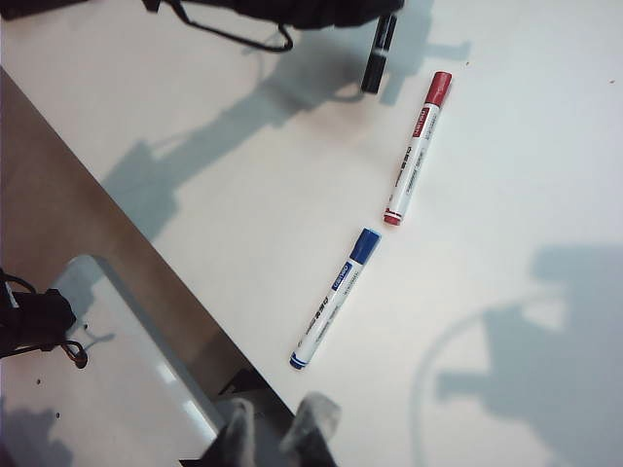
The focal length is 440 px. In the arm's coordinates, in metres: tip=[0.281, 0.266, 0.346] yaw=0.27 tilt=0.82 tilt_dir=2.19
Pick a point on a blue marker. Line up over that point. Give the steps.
Blue marker: pixel (348, 272)
Going straight down, the gripper lands at: (434, 349)
Gap right in the picture ≈ -0.071 m
Gap up in the picture ≈ 0.064 m
Picture right, in the arm's axes = (cos(yaw), sin(yaw)) = (cos(0.27), sin(0.27)) = (0.964, 0.267)
Picture up, in the arm's axes = (-sin(yaw), cos(yaw)) = (-0.267, 0.964)
Move = gap right × picture right + gap up × picture up = -0.071 × (0.964, 0.267) + 0.064 × (-0.267, 0.964) = (-0.086, 0.043) m
Goal = tip + move = (0.281, 0.266) + (-0.086, 0.043) = (0.195, 0.309) m
Length of the move = √((-0.086)² + 0.043²) = 0.096 m
Lined up before the move (within 0.02 m)? 0.096 ≥ 0.02, so no
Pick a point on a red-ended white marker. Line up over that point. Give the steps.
Red-ended white marker: pixel (412, 164)
Going straight down, the gripper lands at: (434, 349)
Gap right in the picture ≈ -0.012 m
Gap up in the picture ≈ 0.161 m
Picture right, in the arm's axes = (cos(yaw), sin(yaw)) = (cos(0.27), sin(0.27)) = (0.964, 0.267)
Picture up, in the arm's axes = (-sin(yaw), cos(yaw)) = (-0.267, 0.964)
Move = gap right × picture right + gap up × picture up = -0.012 × (0.964, 0.267) + 0.161 × (-0.267, 0.964) = (-0.055, 0.152) m
Goal = tip + move = (0.281, 0.266) + (-0.055, 0.152) = (0.226, 0.418) m
Length of the move = √((-0.055)² + 0.152²) = 0.162 m
Lined up before the move (within 0.02 m)? 0.162 ≥ 0.02, so no
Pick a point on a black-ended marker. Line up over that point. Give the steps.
Black-ended marker: pixel (380, 48)
Going straight down, the gripper lands at: (434, 349)
Gap right in the picture ≈ -0.029 m
Gap up in the picture ≈ 0.247 m
Picture right, in the arm's axes = (cos(yaw), sin(yaw)) = (cos(0.27), sin(0.27)) = (0.964, 0.267)
Picture up, in the arm's axes = (-sin(yaw), cos(yaw)) = (-0.267, 0.964)
Move = gap right × picture right + gap up × picture up = -0.029 × (0.964, 0.267) + 0.247 × (-0.267, 0.964) = (-0.094, 0.230) m
Goal = tip + move = (0.281, 0.266) + (-0.094, 0.230) = (0.187, 0.496) m
Length of the move = √((-0.094)² + 0.230²) = 0.248 m
Lined up before the move (within 0.02 m)? 0.248 ≥ 0.02, so no
